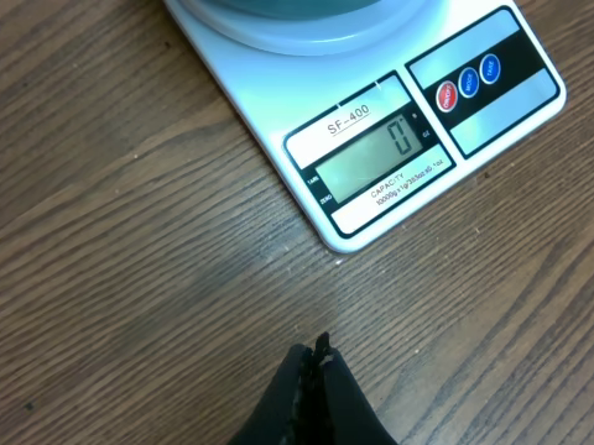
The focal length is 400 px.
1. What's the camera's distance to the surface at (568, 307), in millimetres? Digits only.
196
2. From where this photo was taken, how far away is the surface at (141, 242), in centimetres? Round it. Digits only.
19
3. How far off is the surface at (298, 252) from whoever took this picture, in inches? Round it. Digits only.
8
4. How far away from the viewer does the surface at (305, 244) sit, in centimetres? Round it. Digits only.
20
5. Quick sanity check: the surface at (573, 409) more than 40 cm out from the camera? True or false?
False
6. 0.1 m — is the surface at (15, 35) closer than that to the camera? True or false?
False
